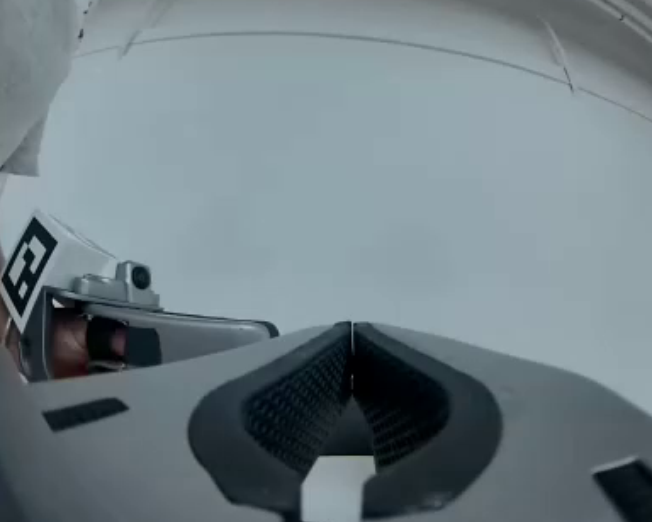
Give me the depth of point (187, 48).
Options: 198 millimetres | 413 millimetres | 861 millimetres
861 millimetres
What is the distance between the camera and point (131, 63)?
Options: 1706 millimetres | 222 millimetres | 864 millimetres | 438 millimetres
864 millimetres
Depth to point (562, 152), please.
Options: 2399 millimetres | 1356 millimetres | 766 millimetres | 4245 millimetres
766 millimetres
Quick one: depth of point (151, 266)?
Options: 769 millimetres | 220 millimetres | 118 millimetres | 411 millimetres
769 millimetres
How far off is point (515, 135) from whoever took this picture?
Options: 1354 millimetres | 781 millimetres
781 millimetres
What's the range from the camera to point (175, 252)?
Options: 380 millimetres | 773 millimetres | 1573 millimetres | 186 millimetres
773 millimetres
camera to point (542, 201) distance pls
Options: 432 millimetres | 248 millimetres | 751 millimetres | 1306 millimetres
751 millimetres
